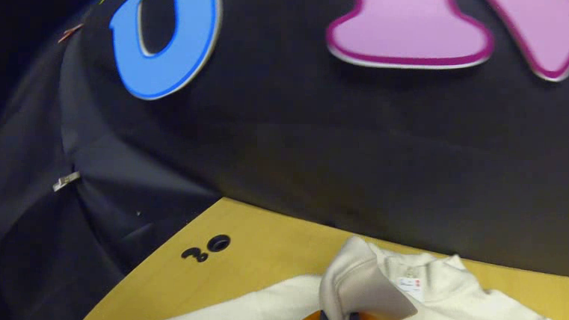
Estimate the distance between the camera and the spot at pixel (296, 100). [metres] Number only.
0.249
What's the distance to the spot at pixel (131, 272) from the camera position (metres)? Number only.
0.388
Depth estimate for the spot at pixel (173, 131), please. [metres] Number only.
0.396
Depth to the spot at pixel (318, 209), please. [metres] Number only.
0.383
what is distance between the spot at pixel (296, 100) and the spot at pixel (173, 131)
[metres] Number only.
0.255
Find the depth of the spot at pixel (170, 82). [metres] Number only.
0.282
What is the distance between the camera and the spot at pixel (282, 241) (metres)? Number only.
0.416
